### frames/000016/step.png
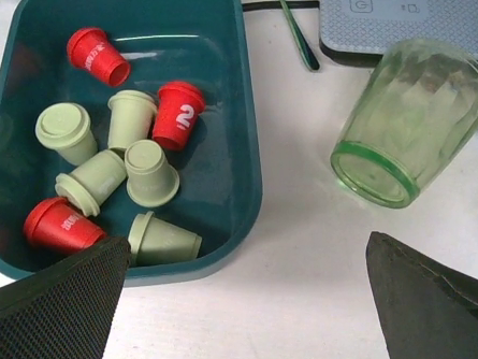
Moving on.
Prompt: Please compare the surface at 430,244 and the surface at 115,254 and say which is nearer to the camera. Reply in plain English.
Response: The surface at 115,254, I think.

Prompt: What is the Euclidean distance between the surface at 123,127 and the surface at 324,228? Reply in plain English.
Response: I get 0.160 m.

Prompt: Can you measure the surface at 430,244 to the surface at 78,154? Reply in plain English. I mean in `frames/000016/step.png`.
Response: The distance is about 0.257 m.

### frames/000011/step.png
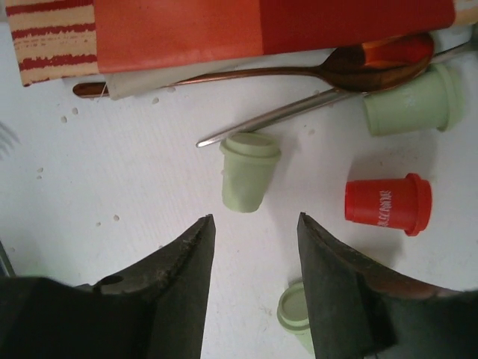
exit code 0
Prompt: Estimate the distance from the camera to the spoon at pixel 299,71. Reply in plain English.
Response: 0.172 m, roughly.

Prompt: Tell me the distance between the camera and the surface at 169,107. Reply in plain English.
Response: Its depth is about 0.190 m.

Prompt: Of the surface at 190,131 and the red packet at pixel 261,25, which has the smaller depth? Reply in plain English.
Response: The red packet at pixel 261,25 is closer to the camera.

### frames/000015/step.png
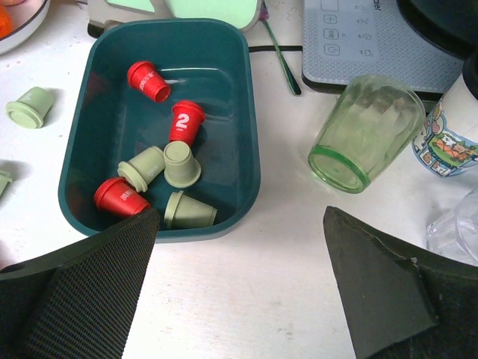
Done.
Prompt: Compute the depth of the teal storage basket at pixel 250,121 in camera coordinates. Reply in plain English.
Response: Somewhere near 0.265 m.

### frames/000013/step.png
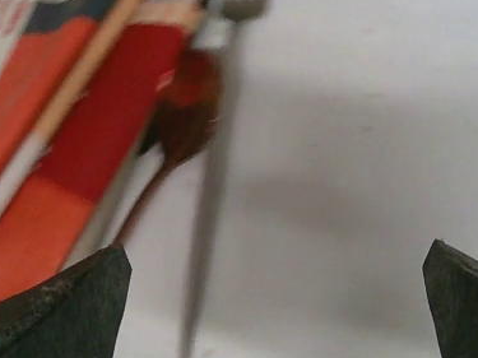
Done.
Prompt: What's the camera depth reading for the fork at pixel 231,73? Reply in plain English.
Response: It's roughly 0.248 m from the lens.

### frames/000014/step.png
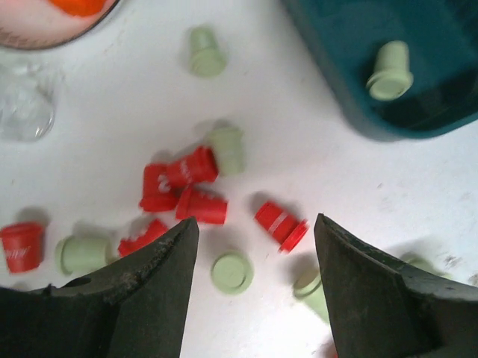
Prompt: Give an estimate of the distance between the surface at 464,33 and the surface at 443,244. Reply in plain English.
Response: That's roughly 0.197 m.

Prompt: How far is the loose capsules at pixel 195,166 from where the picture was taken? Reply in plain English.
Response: Somewhere near 0.261 m.

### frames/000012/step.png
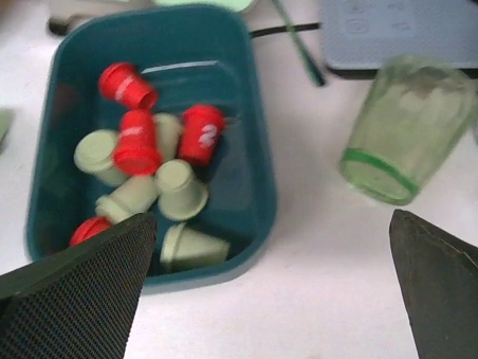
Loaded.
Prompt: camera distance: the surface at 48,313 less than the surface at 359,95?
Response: yes

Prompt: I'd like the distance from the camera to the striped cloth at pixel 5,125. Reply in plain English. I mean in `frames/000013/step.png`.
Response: Estimated at 0.236 m.

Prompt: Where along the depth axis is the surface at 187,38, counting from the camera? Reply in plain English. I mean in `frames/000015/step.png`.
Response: Looks like 0.333 m.

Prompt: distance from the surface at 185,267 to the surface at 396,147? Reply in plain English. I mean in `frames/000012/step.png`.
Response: It's about 0.168 m.

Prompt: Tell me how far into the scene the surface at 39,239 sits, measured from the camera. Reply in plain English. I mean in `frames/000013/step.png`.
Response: Maybe 0.215 m.

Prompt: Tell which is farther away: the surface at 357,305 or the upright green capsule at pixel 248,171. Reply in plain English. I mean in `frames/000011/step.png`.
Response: The upright green capsule at pixel 248,171 is the farther one.

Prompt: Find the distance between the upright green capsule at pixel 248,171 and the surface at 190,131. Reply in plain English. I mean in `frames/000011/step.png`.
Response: The distance is about 0.053 m.

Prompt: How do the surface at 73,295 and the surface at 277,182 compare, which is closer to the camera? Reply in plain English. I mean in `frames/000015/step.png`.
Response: The surface at 73,295 is the nearer one.

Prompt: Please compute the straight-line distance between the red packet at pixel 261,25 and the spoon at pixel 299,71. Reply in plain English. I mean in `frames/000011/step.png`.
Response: That's roughly 0.036 m.

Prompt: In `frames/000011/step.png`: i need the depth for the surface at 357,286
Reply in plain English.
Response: Depth: 0.069 m.

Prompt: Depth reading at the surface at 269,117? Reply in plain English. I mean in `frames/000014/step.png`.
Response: 0.290 m from the camera.

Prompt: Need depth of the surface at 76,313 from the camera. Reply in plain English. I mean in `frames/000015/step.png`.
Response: Approximately 0.077 m.

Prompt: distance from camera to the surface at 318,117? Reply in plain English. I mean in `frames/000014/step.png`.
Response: The surface at 318,117 sits about 0.286 m away.

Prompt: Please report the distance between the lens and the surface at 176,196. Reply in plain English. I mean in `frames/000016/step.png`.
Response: 0.306 m, roughly.

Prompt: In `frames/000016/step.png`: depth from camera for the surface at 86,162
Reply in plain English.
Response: That's 0.287 m.

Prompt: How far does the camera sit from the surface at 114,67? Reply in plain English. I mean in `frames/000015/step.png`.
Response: Depth: 0.332 m.

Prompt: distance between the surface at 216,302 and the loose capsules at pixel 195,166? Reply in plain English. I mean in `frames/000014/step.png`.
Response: The distance is about 0.131 m.

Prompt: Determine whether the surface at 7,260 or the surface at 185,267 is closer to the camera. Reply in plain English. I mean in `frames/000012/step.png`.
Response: The surface at 185,267 is nearer the lens.

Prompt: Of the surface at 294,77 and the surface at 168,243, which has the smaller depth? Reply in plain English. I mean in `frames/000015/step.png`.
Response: That's the surface at 168,243.

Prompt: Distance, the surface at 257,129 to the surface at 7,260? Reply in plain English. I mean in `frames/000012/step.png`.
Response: My estimate is 0.220 m.

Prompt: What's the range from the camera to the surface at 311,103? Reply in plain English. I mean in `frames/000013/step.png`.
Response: Estimated at 0.231 m.

